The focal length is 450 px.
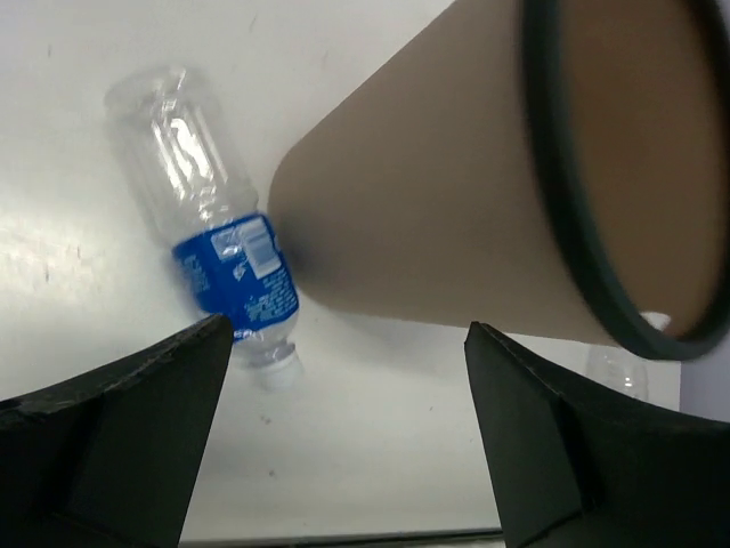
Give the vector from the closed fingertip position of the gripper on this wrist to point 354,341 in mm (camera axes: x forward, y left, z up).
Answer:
(229, 3, -37)

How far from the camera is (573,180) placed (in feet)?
0.43

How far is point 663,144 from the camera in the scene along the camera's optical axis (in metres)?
0.26

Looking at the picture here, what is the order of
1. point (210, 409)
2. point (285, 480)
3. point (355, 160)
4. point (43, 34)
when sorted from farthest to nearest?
point (285, 480)
point (43, 34)
point (355, 160)
point (210, 409)

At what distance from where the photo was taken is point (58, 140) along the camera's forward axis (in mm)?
269

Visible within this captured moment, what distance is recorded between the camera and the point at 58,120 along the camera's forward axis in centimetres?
27.0

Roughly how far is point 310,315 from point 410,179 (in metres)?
0.19

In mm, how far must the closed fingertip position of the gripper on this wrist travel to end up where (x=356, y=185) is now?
101

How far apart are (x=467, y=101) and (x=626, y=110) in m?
0.17

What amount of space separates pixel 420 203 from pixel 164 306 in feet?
0.64

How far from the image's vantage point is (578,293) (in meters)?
0.15

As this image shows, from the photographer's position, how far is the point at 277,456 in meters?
0.33

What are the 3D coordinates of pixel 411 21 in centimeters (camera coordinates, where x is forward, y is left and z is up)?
(44.6, -4.6, 25.8)

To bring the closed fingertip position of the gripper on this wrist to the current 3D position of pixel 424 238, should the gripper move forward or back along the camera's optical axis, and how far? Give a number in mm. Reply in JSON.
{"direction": "forward", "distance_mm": 46}

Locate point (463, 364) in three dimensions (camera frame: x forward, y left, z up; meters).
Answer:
(0.449, -0.099, -0.086)

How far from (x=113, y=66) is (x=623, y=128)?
12.77 inches

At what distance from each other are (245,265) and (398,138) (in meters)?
0.12

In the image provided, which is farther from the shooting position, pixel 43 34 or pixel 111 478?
pixel 43 34

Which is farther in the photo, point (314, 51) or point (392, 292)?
point (314, 51)

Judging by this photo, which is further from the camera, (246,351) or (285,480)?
(285,480)

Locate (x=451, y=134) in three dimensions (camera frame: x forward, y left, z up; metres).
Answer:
(0.164, -0.032, 0.053)

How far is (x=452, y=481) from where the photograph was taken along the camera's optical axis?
42.9 centimetres

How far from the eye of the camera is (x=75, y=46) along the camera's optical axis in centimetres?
27.8

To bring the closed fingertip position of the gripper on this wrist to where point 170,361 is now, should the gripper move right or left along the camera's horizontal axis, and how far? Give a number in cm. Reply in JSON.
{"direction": "left", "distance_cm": 3.9}

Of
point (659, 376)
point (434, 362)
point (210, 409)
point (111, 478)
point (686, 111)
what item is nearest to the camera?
point (111, 478)

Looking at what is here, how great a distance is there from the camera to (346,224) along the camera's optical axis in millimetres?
246

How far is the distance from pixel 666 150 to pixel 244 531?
0.37 m
